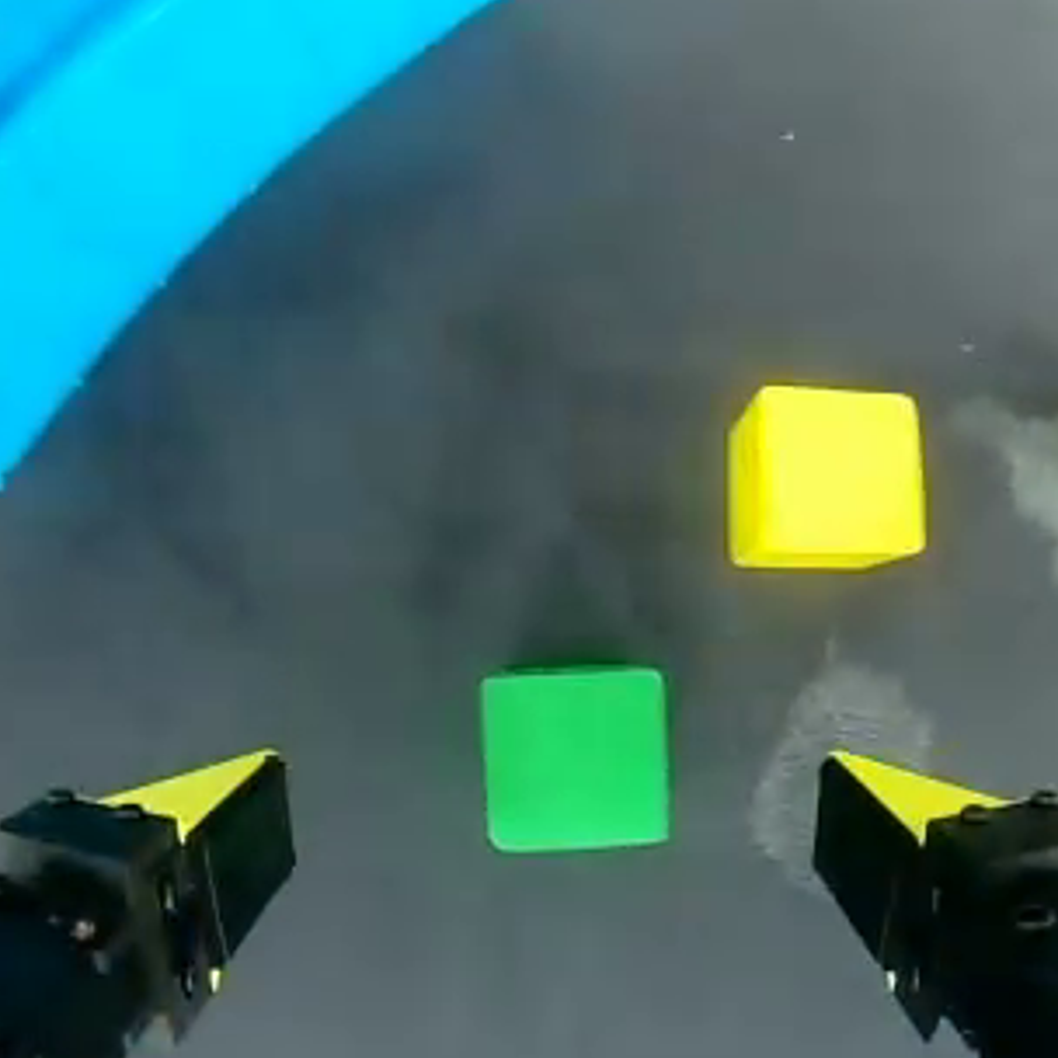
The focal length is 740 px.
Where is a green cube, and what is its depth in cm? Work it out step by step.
Position in the image: (572, 756)
Edge pixels: (485, 764), (669, 754)
Apparent size = √((669 - 485)² + (764 - 754)²) = 184 px
Real size ≈ 2.9 cm
Distance from the camera = focal length × real size / apparent size = 740 × 2.9 / 184 = 11.7 cm
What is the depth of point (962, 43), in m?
0.173
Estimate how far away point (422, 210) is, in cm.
16.3
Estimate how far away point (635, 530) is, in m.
0.149
